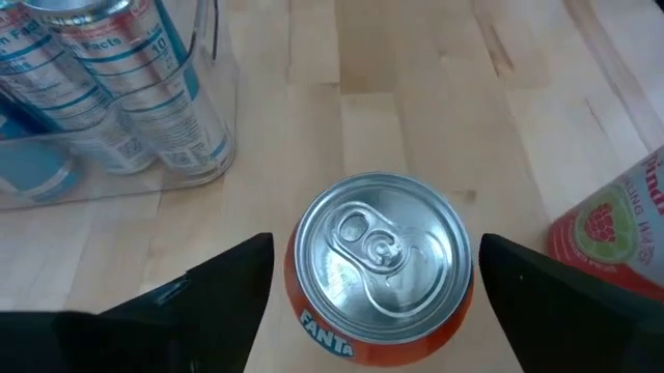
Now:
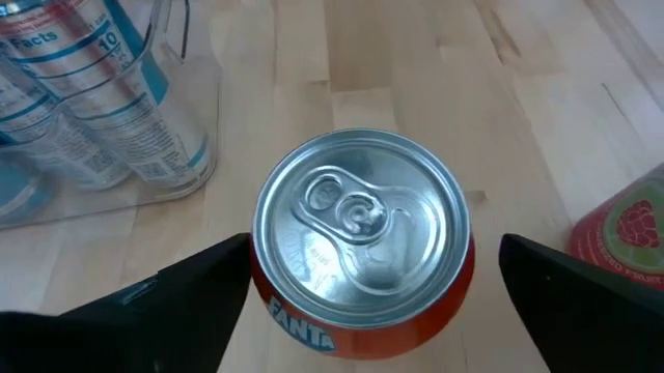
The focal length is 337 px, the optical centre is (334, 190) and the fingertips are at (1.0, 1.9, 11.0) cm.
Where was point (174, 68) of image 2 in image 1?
[208, 70]
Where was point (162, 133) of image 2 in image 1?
[192, 126]
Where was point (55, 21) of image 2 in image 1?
[121, 29]
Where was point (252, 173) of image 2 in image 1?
[267, 167]
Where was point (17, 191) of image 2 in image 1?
[53, 172]
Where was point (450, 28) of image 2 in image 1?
[452, 40]
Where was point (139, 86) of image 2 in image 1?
[179, 85]
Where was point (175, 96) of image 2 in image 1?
[206, 94]
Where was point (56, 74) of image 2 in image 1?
[114, 72]
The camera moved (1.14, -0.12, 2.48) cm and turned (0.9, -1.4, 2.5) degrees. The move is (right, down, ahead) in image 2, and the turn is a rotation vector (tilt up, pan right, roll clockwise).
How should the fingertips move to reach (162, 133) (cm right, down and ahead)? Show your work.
Same point in image 1: (192, 126)
Lens distortion: small
Without the rotation = (192, 126) rotated by (-0.9, 1.4, -2.5) degrees = (199, 138)
Shift in x = 199 − 162 = 37 px
Pixels from centre = 199 − 334 = -135 px
Depth = (focal length × move right − pixels from centre × move ahead) ÷ shift = (337 × 1.14 − (-135) × 2.48) ÷ 37 = (384.18 − (-334.8)) ÷ 37 = 718.98 ÷ 37 = 19.4 cm
Right of the camera = (x − centre x) × depth ÷ focal length = (162 − 334) × 19.4 ÷ 337 = -9.9 cm
Down from the camera = (y − centre y) × depth ÷ focal length = (133 − 190) × 19.4 ÷ 337 = -3.3 cm
Offset = (right, down, depth) − fingertips = (-9.9, -3.3, 19.4) − (1.0, 1.9, 11.0) = (-10.9, -5.2, 8.4) cm
Between the fingers? no
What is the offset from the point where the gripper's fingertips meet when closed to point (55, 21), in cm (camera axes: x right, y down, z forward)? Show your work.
Same point in image 1: (121, 29)
Lens distortion: small
Without the rotation = (121, 29) rotated by (-0.9, 1.4, -2.5) degrees = (127, 47)
Shift in x = 127 − 55 = 72 px
Pixels from centre = 127 − 334 = -207 px
Depth = (focal length × move right − pixels from centre × move ahead) ÷ shift = (337 × 1.14 − (-207) × 2.48) ÷ 72 = (384.18 − (-513.36)) ÷ 72 = 897.54 ÷ 72 = 12.5 cm
Right of the camera ≈ -10.5 cm
Down from the camera ≈ -6.4 cm
Offset = (right, down, depth) − fingertips = (-10.5, -6.4, 12.5) − (1.0, 1.9, 11.0) = (-11.5, -8.3, 1.5) cm
Between the fingers? no
